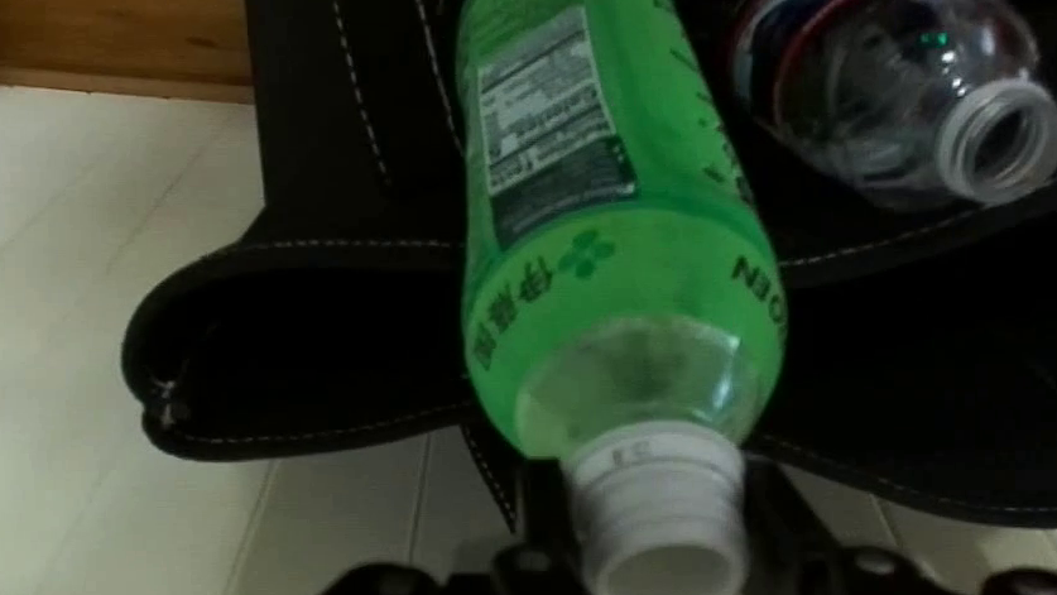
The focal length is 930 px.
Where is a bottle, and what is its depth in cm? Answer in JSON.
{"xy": [628, 255], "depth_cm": 16.8}
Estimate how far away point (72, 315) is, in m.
0.638
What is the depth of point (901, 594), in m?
0.119
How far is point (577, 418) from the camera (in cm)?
16.7
